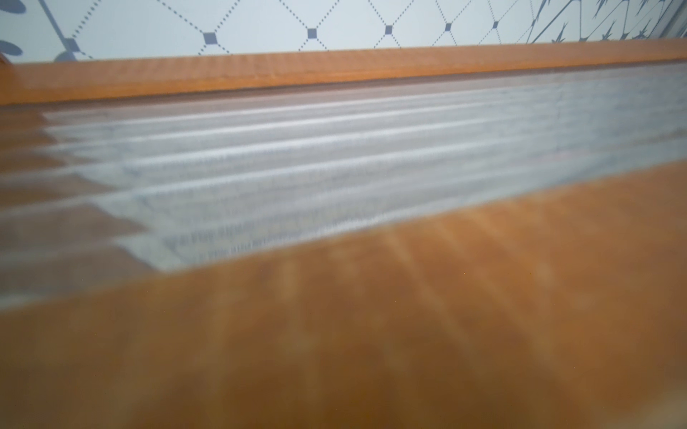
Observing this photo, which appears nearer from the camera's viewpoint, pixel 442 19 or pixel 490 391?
pixel 490 391

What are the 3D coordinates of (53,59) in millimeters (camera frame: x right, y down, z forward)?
(-156, -76, 131)

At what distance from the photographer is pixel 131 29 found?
0.14 m

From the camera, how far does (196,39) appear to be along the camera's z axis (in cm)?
15.3

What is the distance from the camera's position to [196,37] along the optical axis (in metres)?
0.15

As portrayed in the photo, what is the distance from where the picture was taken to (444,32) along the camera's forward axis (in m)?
0.23

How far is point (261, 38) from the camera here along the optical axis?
0.17 meters

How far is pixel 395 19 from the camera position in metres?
0.20

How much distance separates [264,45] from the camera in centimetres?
17.1

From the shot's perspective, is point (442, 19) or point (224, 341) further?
point (442, 19)

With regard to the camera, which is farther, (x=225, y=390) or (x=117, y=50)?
(x=117, y=50)

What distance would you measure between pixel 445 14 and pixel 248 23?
6.89 inches

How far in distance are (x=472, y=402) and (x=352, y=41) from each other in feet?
0.73

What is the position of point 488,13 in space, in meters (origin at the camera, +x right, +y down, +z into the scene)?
(0.149, -0.182, 0.239)

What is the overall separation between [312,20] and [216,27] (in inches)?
2.59

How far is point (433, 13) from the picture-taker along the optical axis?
0.699ft

